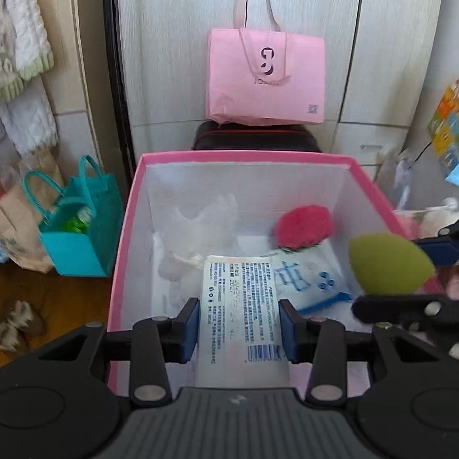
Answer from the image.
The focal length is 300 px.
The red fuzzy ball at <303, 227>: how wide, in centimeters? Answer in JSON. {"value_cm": 3.9}
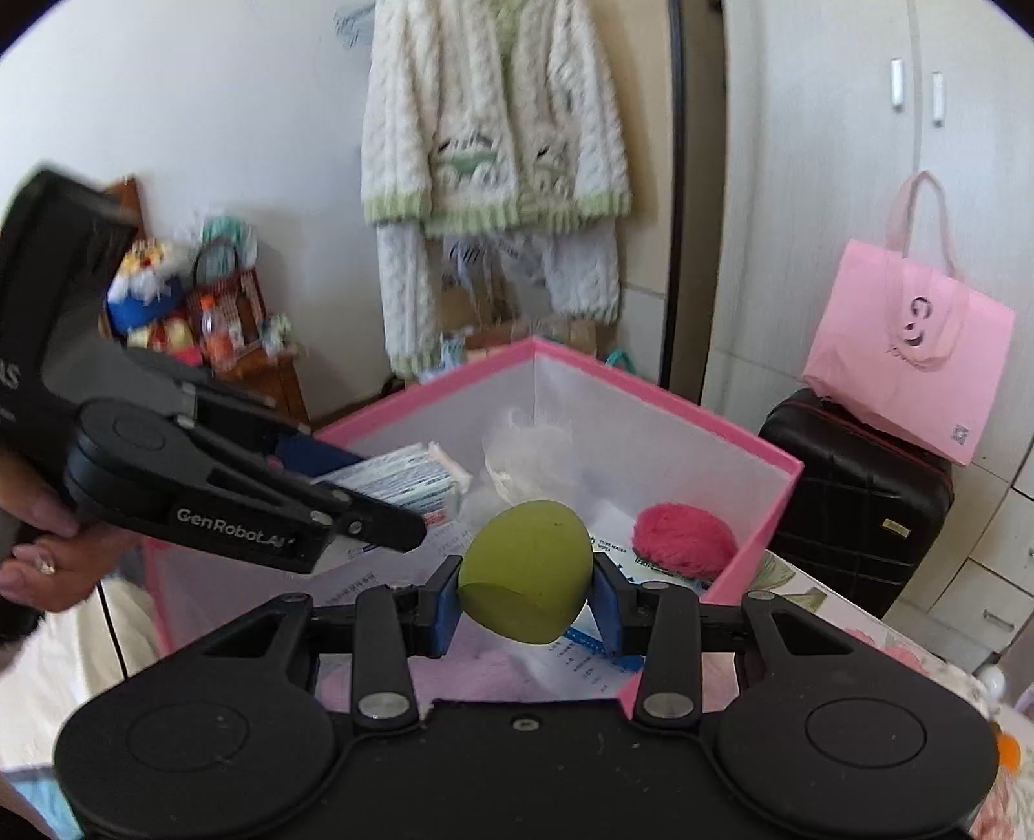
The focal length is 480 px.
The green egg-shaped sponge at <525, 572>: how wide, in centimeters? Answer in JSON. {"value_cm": 3.3}
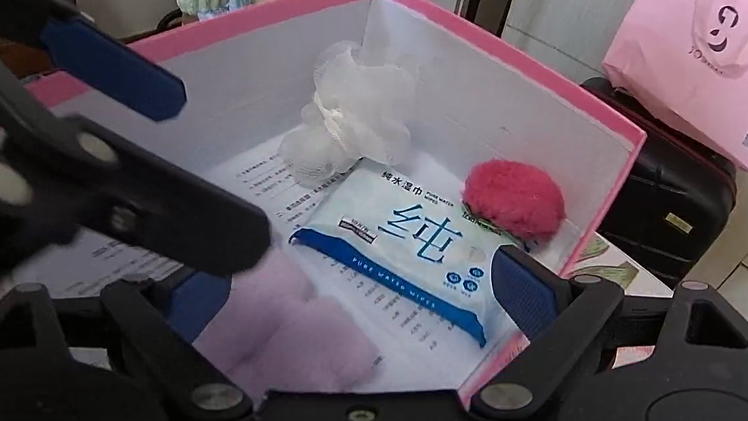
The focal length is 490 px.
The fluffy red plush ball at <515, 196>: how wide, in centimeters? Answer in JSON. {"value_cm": 4.0}
